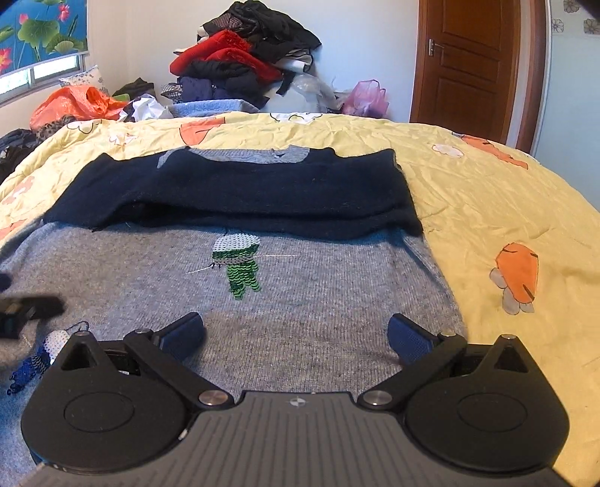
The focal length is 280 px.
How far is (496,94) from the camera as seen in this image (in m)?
1.561

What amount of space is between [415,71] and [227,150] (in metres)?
2.079

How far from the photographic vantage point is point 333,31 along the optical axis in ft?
5.335

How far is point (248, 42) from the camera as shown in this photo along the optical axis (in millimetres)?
1357

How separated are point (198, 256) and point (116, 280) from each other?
6.5 centimetres

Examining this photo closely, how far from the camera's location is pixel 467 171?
1.094 ft

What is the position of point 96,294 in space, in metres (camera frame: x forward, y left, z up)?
(0.156, 0.139, -0.031)

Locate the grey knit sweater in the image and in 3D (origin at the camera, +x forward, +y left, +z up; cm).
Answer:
(319, 300), at (15.8, -1.3, -2.9)

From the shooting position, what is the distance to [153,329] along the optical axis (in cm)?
13.9

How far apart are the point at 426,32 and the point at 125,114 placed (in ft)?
6.814

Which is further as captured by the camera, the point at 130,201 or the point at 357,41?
the point at 357,41

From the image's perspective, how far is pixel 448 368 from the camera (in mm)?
70

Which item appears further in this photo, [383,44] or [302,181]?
[383,44]

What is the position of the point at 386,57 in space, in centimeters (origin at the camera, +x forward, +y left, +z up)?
(167.2, -68.9, 146.9)

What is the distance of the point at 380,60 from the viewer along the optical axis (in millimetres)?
1702

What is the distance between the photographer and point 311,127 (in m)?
0.427

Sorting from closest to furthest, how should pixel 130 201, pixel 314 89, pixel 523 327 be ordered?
pixel 523 327
pixel 130 201
pixel 314 89

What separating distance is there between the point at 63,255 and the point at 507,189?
0.525m

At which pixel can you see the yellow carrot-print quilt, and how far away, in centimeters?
(488, 195), 27.8 centimeters
